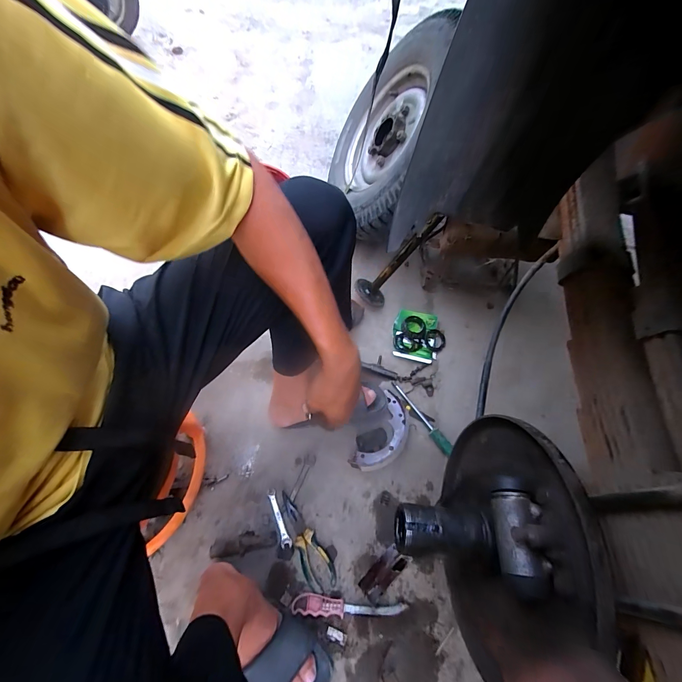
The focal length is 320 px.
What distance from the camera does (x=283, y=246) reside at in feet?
1.08

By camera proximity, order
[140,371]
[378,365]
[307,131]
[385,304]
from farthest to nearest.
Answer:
[307,131]
[385,304]
[378,365]
[140,371]

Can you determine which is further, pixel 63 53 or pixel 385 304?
pixel 385 304

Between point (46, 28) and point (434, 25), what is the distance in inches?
35.10

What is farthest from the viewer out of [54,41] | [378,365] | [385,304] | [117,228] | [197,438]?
[385,304]

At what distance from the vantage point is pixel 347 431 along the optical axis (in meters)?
0.75

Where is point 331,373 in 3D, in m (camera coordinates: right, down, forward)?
(-0.012, 0.041, 0.396)

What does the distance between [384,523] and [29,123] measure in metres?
0.75

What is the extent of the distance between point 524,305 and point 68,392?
3.406ft

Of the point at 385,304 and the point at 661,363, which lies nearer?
the point at 661,363

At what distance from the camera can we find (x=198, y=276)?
0.45m

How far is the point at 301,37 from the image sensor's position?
6.345 feet

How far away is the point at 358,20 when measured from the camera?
204.4 cm

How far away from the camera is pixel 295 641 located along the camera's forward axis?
551 millimetres

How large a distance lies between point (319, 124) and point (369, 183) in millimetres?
755

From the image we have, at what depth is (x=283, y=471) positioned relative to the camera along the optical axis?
71.3cm

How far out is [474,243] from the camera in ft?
2.51

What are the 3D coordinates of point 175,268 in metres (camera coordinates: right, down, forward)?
(-0.240, -0.104, 0.458)

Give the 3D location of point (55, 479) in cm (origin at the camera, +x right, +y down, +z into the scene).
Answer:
(-28.8, 14.0, 32.0)

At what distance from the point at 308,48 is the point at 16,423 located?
7.871 feet

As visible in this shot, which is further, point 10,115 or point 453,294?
point 453,294

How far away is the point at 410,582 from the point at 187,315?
2.129 feet

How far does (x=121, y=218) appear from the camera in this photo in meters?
0.24
